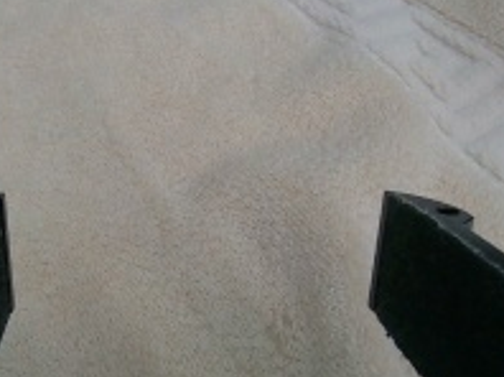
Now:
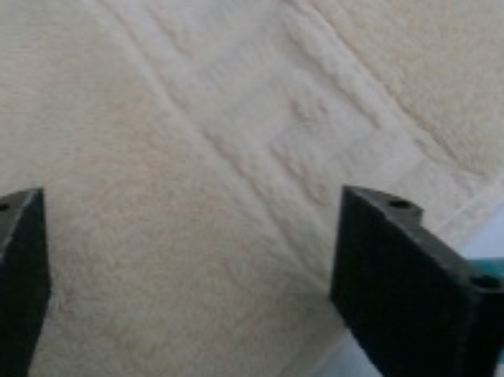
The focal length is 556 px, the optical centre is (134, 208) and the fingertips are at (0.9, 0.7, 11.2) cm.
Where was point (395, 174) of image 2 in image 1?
out of view
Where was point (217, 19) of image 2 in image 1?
[464, 78]
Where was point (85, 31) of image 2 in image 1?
[379, 76]
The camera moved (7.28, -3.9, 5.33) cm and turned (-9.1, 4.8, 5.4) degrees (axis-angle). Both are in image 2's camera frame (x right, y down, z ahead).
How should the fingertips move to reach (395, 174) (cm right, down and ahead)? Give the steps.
In image 1: out of view, so can't triangulate
Depth ≈ 11.9 cm
Right of the camera = (x - centre x) × depth / focal length = (395 - 134) × 11.9 / 556 = 5.6 cm
Down from the camera = (y - centre y) × depth / focal length = (174 - 208) × 11.9 / 556 = -0.7 cm
Offset = (right, down, depth) - fingertips = (5.6, -0.7, 11.9) - (0.9, 0.7, 11.2) = (4.7, -1.4, 0.7) cm
Between the fingers? maybe
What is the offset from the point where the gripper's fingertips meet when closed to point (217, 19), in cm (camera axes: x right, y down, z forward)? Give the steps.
In image 1: (464, 78)
Lens distortion: small
With the camera's turn undone = (464, 78) rotated by (9.1, -4.8, -5.4) degrees = (402, -41)
Disparity in x = 402 - 217 = 185 px
Pixels from centre = 402 - 134 = 268 px
Depth = (focal length × move right - pixels from centre × move ahead) / disparity = (556 × 7.28 - 268 × 5.33) / 185 = (4047.68 - 1428.44) / 185 = 2619.24 / 185 = 14.2 cm
Right of the camera = (x - centre x) × depth / focal length = (217 - 134) × 14.2 / 556 = 2.1 cm
Down from the camera = (y - centre y) × depth / focal length = (19 - 208) × 14.2 / 556 = -4.8 cm
Offset = (right, down, depth) - fingertips = (2.1, -4.8, 14.2) - (0.9, 0.7, 11.2) = (1.2, -5.5, 3.0) cm
Between the fingers? no
